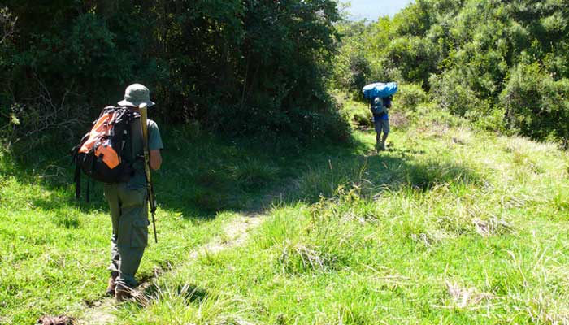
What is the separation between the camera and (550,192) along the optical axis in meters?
7.04

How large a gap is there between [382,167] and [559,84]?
11.8 m

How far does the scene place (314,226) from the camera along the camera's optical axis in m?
5.38

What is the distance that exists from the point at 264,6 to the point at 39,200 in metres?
6.40

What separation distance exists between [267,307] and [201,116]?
7164 millimetres

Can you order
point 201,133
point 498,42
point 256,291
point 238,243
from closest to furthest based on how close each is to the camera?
point 256,291 → point 238,243 → point 201,133 → point 498,42

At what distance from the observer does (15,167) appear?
6598 mm

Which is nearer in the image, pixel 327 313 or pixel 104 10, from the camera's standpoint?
pixel 327 313

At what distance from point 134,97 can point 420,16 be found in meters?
21.4

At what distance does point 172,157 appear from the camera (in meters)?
8.59

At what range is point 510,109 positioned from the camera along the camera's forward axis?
17438 millimetres

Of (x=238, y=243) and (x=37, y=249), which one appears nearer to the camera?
(x=37, y=249)

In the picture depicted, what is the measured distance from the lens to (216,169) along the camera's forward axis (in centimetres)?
853

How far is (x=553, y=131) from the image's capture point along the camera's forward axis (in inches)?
658

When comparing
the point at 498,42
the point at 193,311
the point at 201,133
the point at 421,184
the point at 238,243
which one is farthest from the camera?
the point at 498,42

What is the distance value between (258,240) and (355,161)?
4.13 meters

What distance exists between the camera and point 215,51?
10.6 meters

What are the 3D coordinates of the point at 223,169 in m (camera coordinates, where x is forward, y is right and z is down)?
(8.55, -1.15, 0.13)

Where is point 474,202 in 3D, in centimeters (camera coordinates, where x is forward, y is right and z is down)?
(635, 269, 57)

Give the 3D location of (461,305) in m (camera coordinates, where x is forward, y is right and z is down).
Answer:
(3.91, 1.54, 1.25)

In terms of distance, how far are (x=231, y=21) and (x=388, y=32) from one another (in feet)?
52.6

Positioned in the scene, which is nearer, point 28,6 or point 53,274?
point 53,274

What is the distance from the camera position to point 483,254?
4980 mm
